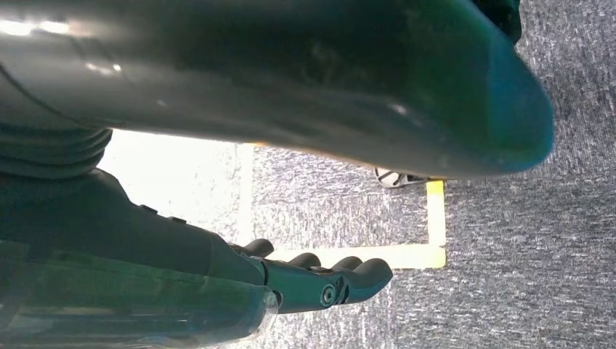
- is the camera less than 13 in away from point [472, 273]
- no
- distance from point [577, 142] to point [452, 256]?
- 10 in
- Which is farther from the spot the photo was taken from, point [587, 299] or point [452, 256]?
- point [452, 256]
- Report the depth value at point [498, 244].
- 19 in
- Calculate the distance from point [565, 219] to point [590, 54].
- 10 in
